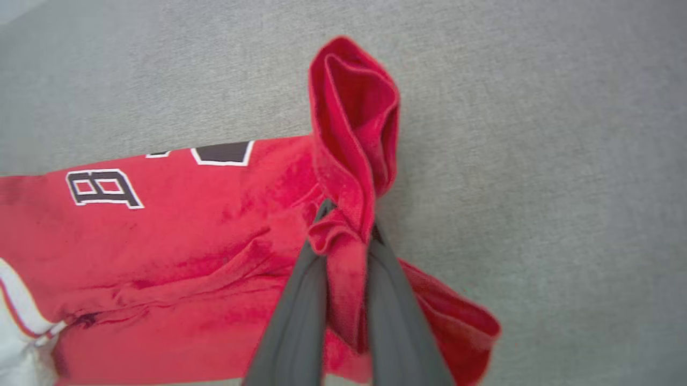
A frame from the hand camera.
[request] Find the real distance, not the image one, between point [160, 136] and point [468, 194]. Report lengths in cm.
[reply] 20.9 centimetres
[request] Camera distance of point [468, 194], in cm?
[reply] 14.3 centimetres
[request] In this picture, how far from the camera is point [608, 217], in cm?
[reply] 13.0 centimetres
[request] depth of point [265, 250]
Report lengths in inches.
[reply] 5.8 inches
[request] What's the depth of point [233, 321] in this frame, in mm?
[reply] 145 millimetres
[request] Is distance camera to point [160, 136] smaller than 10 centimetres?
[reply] no
